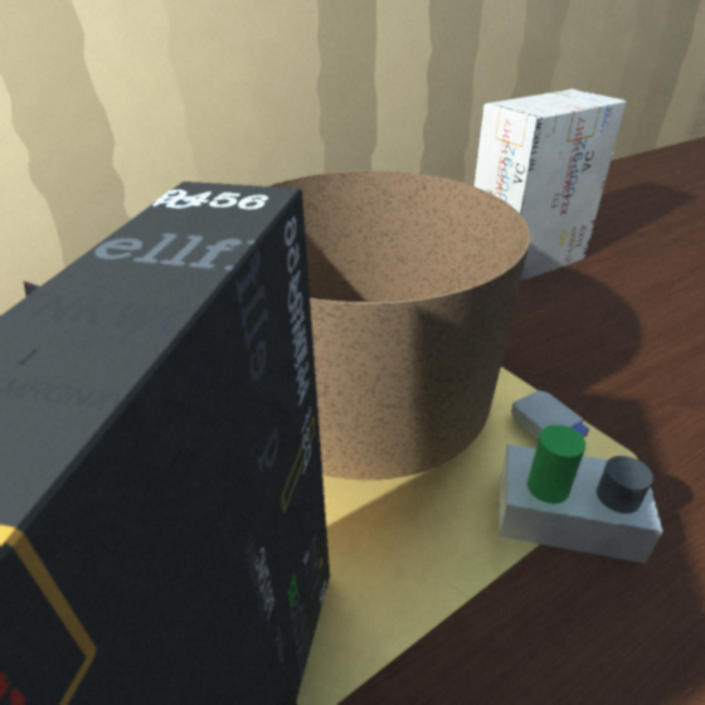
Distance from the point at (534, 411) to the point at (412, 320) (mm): 154
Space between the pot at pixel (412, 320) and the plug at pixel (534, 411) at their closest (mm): 14
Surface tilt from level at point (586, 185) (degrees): 90
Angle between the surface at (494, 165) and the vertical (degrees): 0
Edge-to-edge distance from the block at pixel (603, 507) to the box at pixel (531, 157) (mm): 248
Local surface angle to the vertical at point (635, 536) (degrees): 0
